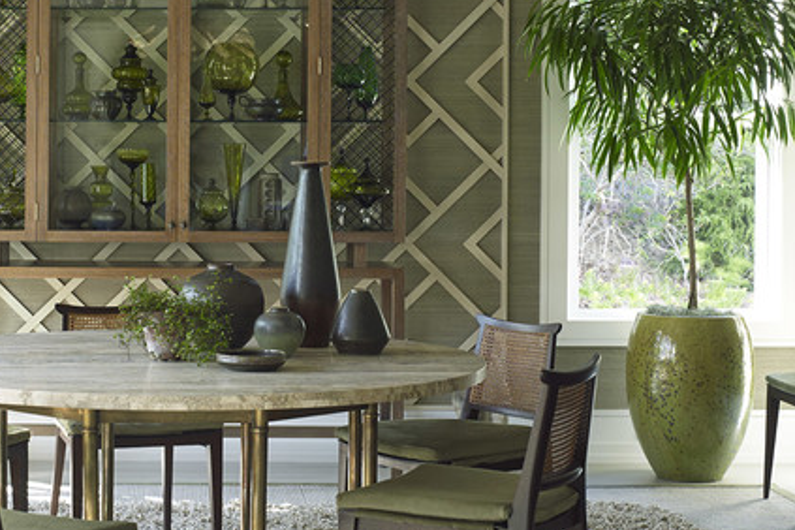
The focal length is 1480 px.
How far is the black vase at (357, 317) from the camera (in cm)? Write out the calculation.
Opposite edges: (360, 287), (360, 355)
Real size ≈ 17.6 cm
Size in pixels = 355 - 287 = 68 px
Depth = focal length * real size / size in pixels = 1480 * 17.6 / 68 = 383.1 cm
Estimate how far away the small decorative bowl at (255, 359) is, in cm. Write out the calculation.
Opposite edges: (215, 359), (286, 359)
Real size ≈ 16.7 cm
Size in pixels = 286 - 215 = 71 px
Depth = focal length * real size / size in pixels = 1480 * 16.7 / 71 = 348.1 cm
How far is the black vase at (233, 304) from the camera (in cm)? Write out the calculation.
Opposite edges: (191, 277), (245, 345)
Real size ≈ 22.1 cm
Size in pixels = sqrt((245 - 191)^2 + (345 - 277)^2) = 87 px
Depth = focal length * real size / size in pixels = 1480 * 22.1 / 87 = 376.0 cm
